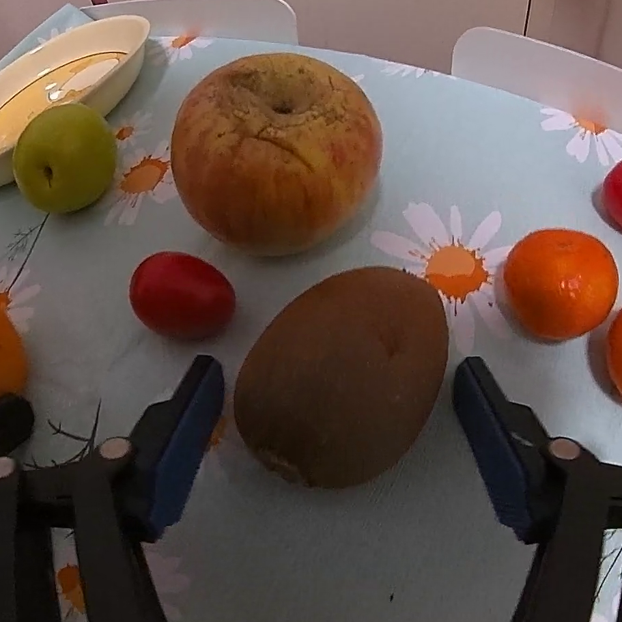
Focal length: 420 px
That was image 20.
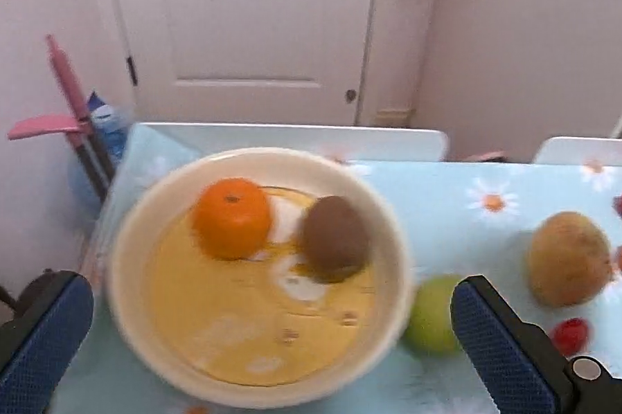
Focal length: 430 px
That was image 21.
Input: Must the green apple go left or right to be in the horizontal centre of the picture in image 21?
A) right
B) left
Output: B
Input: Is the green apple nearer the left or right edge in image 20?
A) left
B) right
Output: A
